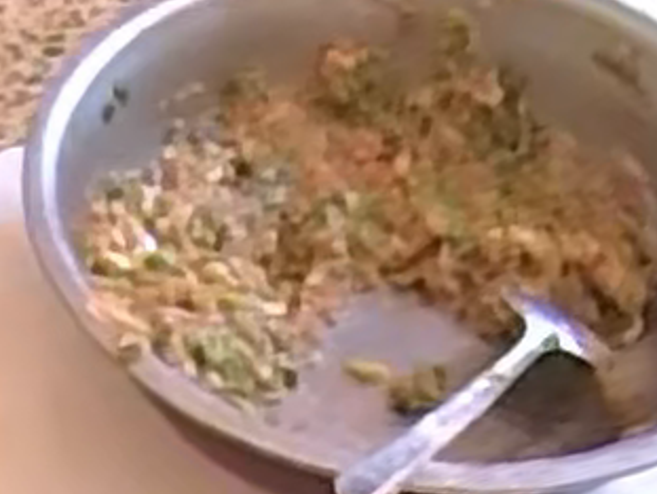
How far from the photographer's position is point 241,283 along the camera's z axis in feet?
1.802

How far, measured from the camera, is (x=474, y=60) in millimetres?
616

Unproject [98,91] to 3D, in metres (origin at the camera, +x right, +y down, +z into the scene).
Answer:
(-0.077, -0.052, 0.540)

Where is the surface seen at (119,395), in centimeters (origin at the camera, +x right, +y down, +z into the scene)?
(-6.8, 4.8, 51.8)

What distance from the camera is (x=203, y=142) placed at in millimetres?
596

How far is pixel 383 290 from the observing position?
1.914 ft

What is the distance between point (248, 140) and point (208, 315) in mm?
107

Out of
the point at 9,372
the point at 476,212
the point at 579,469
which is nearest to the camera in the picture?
the point at 579,469

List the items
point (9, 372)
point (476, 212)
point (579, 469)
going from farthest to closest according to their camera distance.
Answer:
point (476, 212) > point (9, 372) > point (579, 469)

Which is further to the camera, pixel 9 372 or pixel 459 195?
pixel 459 195

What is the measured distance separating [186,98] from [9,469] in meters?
0.160

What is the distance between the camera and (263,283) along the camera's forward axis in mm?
562

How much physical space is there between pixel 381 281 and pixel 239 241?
0.054 m

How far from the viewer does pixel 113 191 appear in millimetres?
559

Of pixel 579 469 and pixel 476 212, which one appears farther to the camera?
pixel 476 212

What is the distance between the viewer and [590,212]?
1.951ft

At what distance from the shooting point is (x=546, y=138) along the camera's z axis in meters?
0.611

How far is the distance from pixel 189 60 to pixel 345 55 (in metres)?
0.063

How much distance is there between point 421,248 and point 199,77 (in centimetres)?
10.3

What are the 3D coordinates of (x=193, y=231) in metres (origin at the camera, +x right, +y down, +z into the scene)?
(-0.048, -0.006, 0.566)

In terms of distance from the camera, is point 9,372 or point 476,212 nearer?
point 9,372

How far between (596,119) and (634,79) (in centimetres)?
2.3

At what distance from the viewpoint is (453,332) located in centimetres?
57.1
